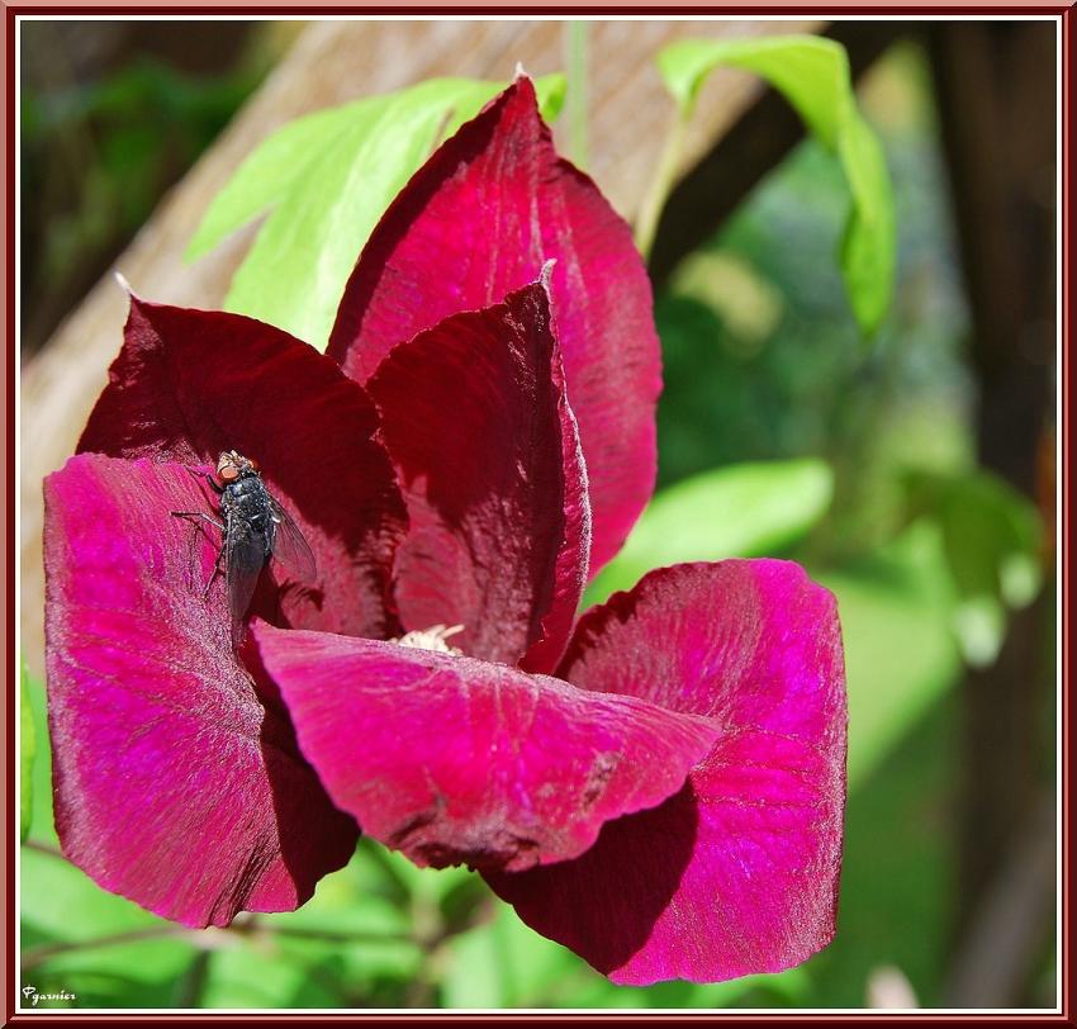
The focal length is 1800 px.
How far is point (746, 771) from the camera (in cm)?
9.0
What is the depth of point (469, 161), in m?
0.097
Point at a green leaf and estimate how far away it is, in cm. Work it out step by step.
Position in the image: (333, 194)
Edge pixels: (224, 303), (559, 75)
Size in pixels = √((559 - 224)² + (303 - 75)²) = 405 px
Actual size ≈ 2.4 cm
Distance from the camera = focal length · actual size / size in pixels = 1800 · 2.4 / 405 = 10.7 cm
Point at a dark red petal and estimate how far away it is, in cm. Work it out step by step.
Position in the image: (507, 250)
Edge pixels: (431, 159), (651, 489)
Size in pixels = √((651 - 431)² + (489 - 159)²) = 397 px
Actual size ≈ 2.2 cm
Distance from the camera = focal length · actual size / size in pixels = 1800 · 2.2 / 397 = 10.0 cm
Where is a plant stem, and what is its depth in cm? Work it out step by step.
Position in the image: (660, 184)
Edge pixels: (640, 252), (684, 110)
Size in pixels = √((684 - 640)² + (252 - 110)²) = 149 px
Actual size ≈ 1.0 cm
Distance from the camera = focal length · actual size / size in pixels = 1800 · 1.0 / 149 = 12.1 cm
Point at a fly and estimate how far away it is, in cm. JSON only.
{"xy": [248, 534], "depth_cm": 9.0}
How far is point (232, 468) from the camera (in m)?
0.091
